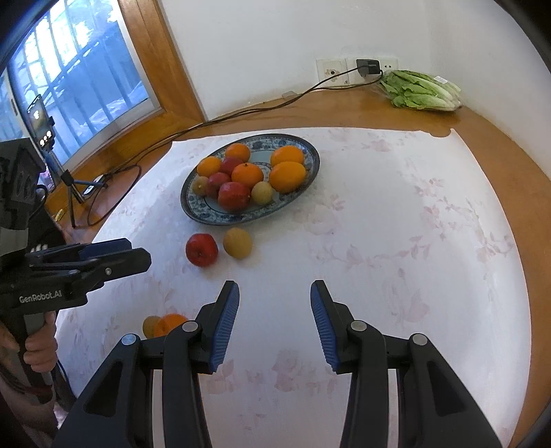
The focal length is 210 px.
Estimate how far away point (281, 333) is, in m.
0.144
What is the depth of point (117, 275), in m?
0.118
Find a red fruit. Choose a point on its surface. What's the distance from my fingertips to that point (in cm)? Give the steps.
Where the fingertips would meet: pixel (276, 289), depth ~ 12.9 cm
Red fruit: pixel (201, 247), depth ~ 17.9 cm
Ahead = object depth - fingertip depth = 17.9 - 12.9 = 5.0 cm
Right of the fingertips ~ -6.6 cm
Down from the fingertips ~ -2.2 cm
Distance = sqrt(ahead**2 + right**2 + down**2) = sqrt(5.0**2 + (-6.6)**2 + (-2.2)**2) = 8.6 cm
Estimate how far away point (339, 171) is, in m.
0.238
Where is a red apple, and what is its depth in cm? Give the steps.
Pixel: (217, 179)
Edge pixels: (207, 195), (224, 173)
Span in the image = sqrt((224 - 207)**2 + (195 - 173)**2) = 28 px
True span ~ 3.1 cm
Distance from the camera = focal length * true span / span in the image = 210 * 3.1 / 28 = 23.2 cm
